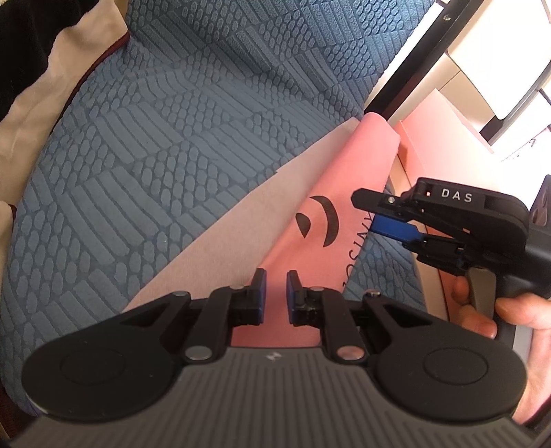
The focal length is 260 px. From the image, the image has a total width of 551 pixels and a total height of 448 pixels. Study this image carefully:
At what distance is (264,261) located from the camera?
0.171 m

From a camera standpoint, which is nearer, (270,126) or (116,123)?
(116,123)

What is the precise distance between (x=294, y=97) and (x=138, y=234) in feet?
0.823

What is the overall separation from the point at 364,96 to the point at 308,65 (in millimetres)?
95

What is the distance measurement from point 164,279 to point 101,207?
6.4 centimetres

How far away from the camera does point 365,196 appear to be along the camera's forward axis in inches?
7.32

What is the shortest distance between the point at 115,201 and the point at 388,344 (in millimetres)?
170

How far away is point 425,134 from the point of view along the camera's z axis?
0.333m

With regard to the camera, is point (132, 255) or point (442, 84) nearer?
point (132, 255)

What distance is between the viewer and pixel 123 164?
16.0 centimetres

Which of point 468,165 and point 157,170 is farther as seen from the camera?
point 468,165

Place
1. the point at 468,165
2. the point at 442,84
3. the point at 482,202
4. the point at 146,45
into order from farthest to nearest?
the point at 442,84 > the point at 468,165 > the point at 146,45 > the point at 482,202

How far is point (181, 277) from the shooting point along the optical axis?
14.9 centimetres

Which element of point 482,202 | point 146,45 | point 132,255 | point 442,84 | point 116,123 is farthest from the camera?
point 442,84

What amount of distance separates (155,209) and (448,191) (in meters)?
0.184

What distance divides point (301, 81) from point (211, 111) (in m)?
0.137

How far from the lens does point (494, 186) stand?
0.230 m

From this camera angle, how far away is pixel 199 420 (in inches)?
1.55

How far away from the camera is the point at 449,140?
0.967 ft

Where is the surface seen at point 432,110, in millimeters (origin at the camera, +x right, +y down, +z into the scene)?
(230, -176, 323)

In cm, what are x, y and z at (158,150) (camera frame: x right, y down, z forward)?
(-9.5, -5.8, 17.9)

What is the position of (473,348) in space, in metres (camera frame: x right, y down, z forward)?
(0.054, 0.035, 0.053)

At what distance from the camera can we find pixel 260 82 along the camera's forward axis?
280 millimetres
